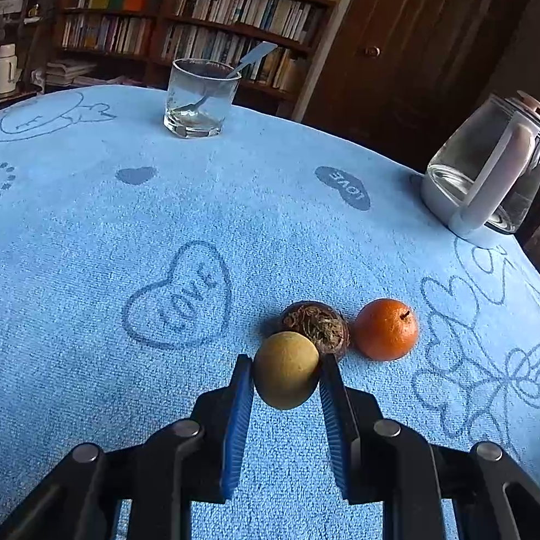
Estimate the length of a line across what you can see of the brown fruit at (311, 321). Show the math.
True span ≈ 3.9 cm
Edges: (286, 307), (348, 343)
Span in the image = √((348 − 286)² + (343 − 307)²) = 72 px
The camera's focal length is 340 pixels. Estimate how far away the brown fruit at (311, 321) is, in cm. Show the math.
Distance from the camera = focal length × true span ÷ span in the image = 340 × 3.9 ÷ 72 = 18.4 cm
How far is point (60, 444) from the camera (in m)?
0.106
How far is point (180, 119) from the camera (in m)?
0.323
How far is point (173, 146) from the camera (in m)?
0.299
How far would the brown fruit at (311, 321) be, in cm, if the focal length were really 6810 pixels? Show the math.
Distance from the camera = focal length × true span ÷ span in the image = 6810 × 3.9 ÷ 72 = 368.9 cm
